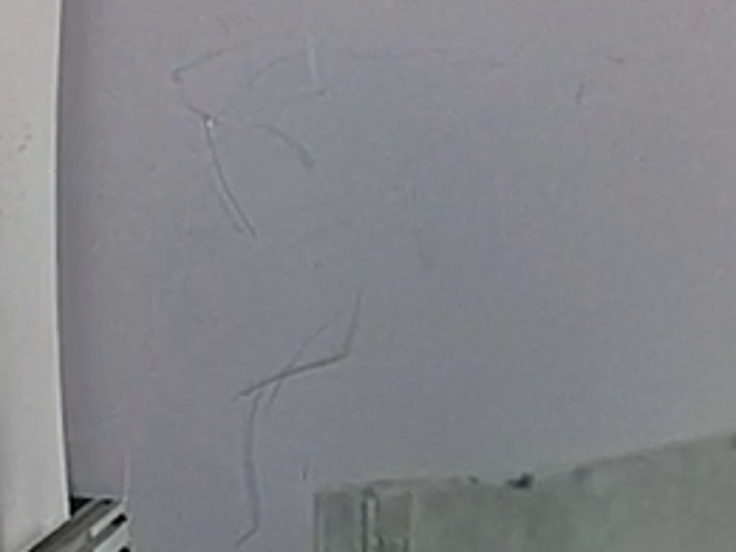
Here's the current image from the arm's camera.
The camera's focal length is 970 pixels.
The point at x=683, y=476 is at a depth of 5.4 cm.
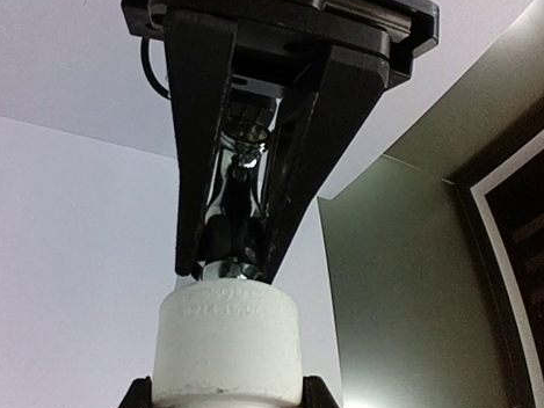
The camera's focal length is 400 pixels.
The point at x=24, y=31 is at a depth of 54.5 cm.
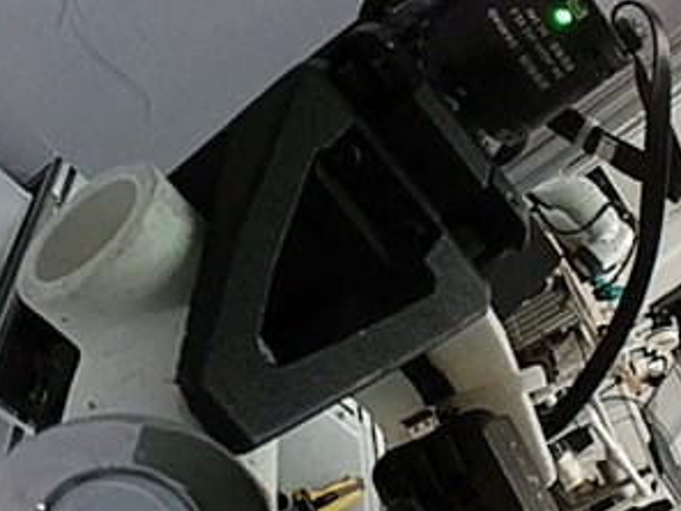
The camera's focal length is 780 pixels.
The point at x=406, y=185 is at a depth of 16.4 cm.
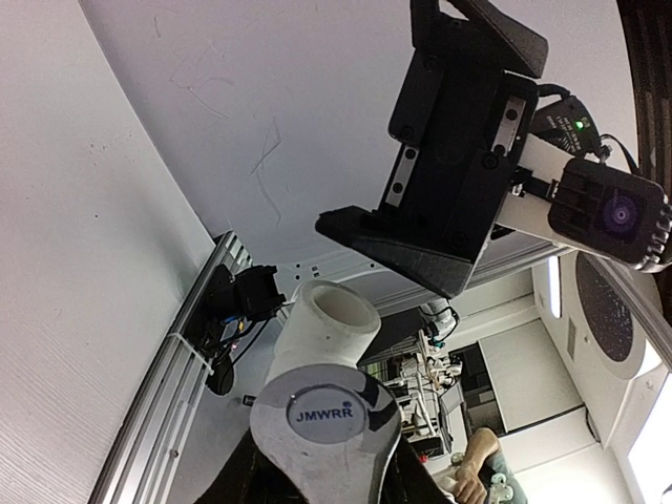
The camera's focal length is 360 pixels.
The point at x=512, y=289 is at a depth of 537.4 cm.
